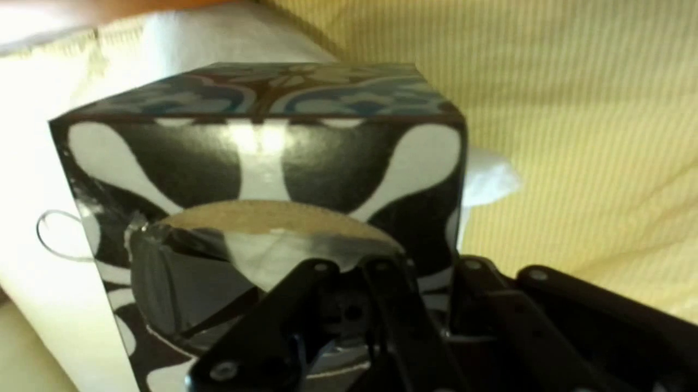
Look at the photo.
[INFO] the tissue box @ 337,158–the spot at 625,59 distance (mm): 377
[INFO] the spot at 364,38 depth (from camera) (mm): 422
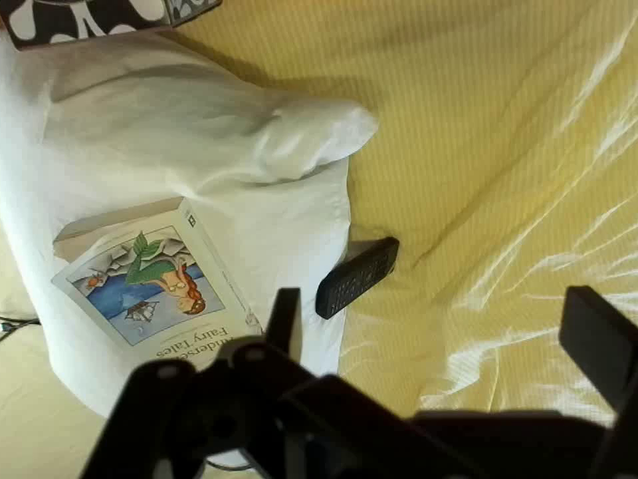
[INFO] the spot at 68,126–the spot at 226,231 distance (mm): 168
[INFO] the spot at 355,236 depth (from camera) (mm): 670
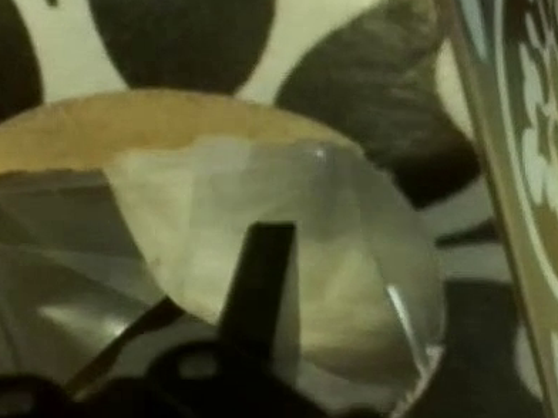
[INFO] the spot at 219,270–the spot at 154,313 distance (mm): 17
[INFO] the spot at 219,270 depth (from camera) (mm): 170
